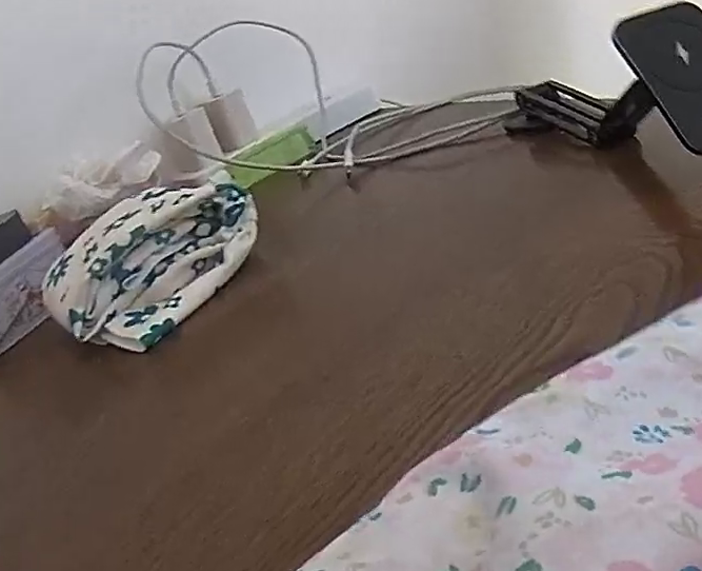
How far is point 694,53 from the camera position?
38.8cm

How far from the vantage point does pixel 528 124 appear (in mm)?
573

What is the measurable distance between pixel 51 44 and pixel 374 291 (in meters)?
0.48

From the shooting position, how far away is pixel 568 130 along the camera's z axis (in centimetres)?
52.6

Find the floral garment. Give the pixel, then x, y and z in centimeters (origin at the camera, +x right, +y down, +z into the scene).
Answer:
(647, 518), at (6.3, 4.9, 15.2)

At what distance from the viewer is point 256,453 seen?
0.31 m

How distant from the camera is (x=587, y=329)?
0.990 ft

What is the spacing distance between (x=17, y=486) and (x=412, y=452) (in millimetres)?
243

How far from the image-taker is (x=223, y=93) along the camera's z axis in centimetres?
78.4

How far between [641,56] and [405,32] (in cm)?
55.5

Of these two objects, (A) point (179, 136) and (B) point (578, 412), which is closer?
(B) point (578, 412)

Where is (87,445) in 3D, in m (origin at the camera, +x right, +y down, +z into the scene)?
(-0.141, 0.075, 0.394)

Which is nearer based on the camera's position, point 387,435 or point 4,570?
point 387,435

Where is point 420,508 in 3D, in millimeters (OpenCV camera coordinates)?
(18, 57, 197)

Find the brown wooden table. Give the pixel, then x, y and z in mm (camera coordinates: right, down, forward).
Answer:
(289, 392), at (-27, 46, 347)

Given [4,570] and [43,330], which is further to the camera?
[43,330]

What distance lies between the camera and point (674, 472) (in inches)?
6.51

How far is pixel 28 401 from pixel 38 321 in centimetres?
16.2

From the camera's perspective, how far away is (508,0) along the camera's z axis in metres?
0.99
